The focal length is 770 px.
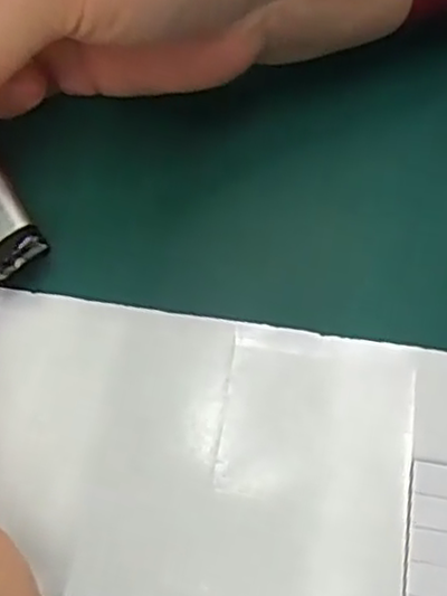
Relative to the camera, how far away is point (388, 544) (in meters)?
0.19

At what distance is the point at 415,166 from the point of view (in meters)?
0.24

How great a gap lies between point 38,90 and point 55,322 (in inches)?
2.70

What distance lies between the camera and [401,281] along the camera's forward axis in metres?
0.23

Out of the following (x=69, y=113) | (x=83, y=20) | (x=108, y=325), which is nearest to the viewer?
(x=83, y=20)

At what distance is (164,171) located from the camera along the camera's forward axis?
236mm

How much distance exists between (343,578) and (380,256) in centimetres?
9.6

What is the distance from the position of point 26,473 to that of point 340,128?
14.1 centimetres

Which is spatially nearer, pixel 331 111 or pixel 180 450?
pixel 180 450

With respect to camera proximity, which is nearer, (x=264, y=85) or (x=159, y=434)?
(x=159, y=434)

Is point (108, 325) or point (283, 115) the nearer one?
point (108, 325)

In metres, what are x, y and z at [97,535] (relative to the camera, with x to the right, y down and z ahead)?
(-0.032, 0.060, 0.190)

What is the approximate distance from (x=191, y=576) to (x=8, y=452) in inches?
2.22

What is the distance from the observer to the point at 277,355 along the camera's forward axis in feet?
0.70

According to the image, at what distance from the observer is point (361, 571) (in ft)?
0.62

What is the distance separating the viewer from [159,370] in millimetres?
209

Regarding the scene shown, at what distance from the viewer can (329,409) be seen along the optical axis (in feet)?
0.68

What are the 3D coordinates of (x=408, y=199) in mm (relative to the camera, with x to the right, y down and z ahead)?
(57, -30, 244)

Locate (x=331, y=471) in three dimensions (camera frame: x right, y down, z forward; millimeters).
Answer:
(28, 45, 201)

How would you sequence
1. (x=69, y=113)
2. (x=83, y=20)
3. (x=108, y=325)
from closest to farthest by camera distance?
(x=83, y=20), (x=108, y=325), (x=69, y=113)

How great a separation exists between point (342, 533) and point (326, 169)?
11.1 cm

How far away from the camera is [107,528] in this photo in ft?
0.63

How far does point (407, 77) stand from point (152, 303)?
0.11 m
